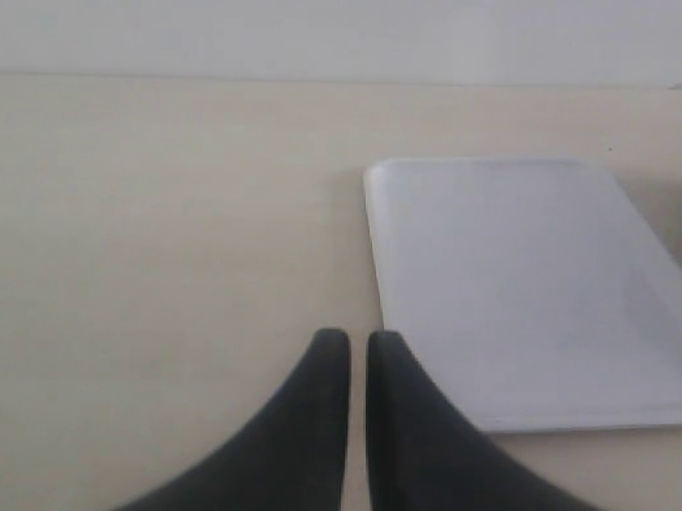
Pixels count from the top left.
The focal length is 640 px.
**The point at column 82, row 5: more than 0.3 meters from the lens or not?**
Yes.

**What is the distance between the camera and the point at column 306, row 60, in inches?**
Somewhere near 25.1 inches.

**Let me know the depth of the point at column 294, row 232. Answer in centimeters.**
Estimated at 44.3 centimeters.

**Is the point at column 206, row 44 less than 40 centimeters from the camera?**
No.

